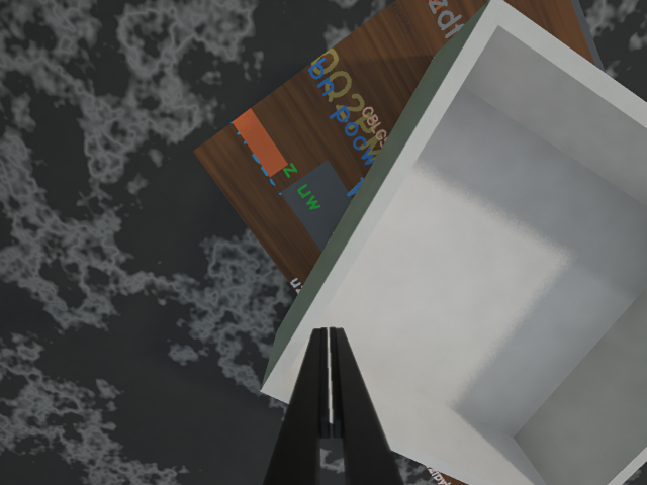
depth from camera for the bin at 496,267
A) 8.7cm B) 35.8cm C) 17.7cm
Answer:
C
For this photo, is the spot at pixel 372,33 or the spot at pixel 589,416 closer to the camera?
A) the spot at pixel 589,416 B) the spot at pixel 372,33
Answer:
B
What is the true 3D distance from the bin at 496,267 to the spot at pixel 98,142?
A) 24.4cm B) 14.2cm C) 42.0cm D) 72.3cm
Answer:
A
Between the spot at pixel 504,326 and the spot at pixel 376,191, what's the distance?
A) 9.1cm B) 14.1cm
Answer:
B
